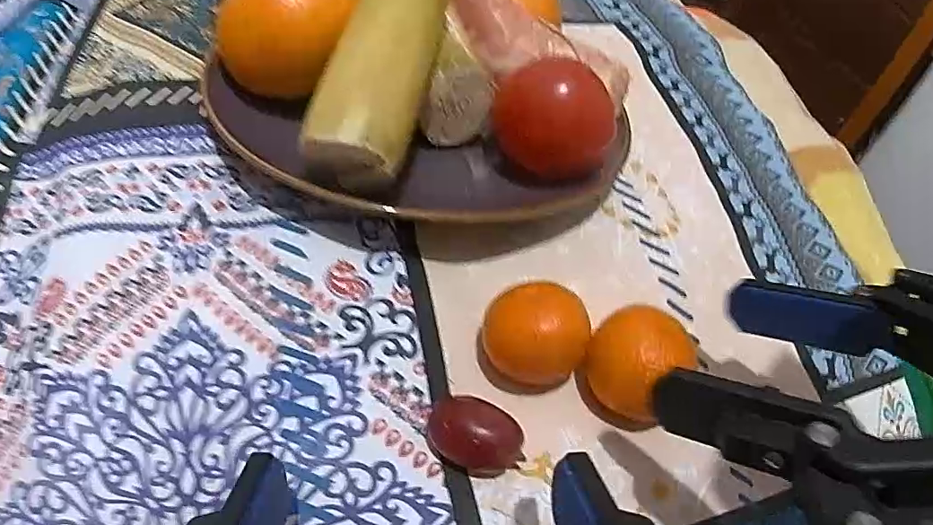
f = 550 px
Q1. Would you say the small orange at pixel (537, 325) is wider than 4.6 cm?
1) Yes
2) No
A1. 2

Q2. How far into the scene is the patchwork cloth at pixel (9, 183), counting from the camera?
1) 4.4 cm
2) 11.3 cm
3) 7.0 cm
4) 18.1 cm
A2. 4

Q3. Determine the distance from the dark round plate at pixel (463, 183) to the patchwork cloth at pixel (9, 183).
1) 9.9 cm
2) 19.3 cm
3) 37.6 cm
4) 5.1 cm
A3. 2

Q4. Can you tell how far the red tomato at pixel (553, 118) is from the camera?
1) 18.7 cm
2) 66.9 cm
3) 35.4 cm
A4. 1

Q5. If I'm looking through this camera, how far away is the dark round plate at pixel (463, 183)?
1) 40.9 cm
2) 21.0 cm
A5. 2

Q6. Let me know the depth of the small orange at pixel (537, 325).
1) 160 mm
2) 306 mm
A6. 1

